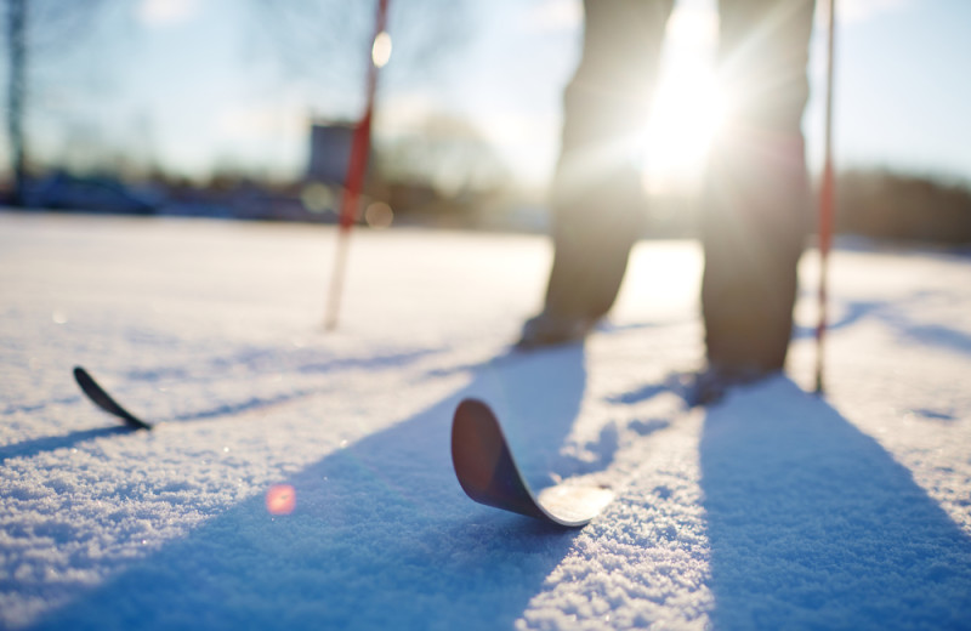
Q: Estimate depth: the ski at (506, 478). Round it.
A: 55 cm
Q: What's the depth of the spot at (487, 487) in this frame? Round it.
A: 56 cm
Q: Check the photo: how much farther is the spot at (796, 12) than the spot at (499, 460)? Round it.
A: 51 cm
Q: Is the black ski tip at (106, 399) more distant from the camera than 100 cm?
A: nope
